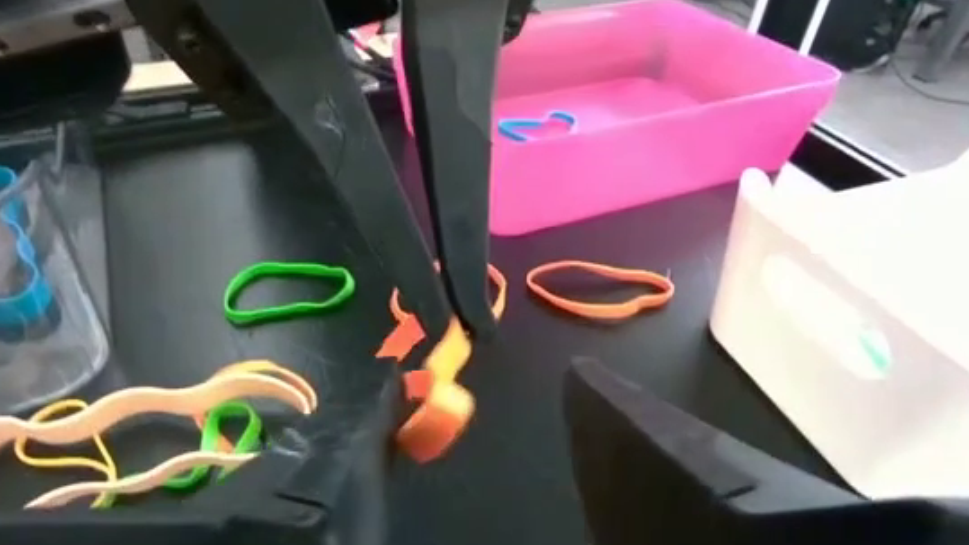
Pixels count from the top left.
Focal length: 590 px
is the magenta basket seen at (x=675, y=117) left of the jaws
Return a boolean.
false
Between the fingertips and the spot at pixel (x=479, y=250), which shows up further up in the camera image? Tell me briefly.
In the camera image, the spot at pixel (x=479, y=250) appears further up.
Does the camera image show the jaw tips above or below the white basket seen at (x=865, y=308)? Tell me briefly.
In the camera image, the jaw tips are below the white basket seen at (x=865, y=308).
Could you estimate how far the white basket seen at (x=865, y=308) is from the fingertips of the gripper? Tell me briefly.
About 16.5 cm from the white basket seen at (x=865, y=308).
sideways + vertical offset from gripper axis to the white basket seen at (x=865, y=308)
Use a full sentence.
It's 13.7 cm right and 2.1 cm down in the gripper's frame.
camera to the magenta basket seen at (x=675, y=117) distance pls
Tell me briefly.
It's 33.8 cm away.
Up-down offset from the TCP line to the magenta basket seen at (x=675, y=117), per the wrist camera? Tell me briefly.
Nudge it 2.9 cm up.
